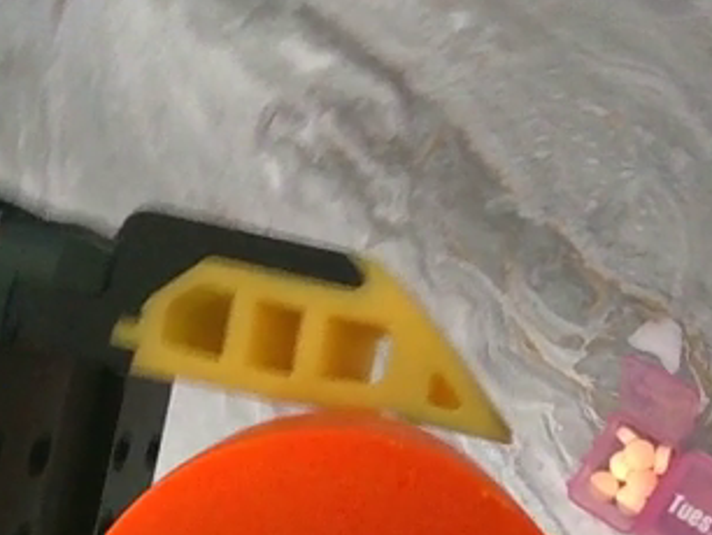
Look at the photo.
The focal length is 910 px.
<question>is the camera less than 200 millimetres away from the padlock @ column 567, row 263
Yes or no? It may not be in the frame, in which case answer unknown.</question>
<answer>unknown</answer>
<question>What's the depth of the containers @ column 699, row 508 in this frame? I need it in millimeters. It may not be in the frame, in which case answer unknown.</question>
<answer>318</answer>
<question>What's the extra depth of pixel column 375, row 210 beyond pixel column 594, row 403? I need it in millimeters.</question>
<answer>62</answer>
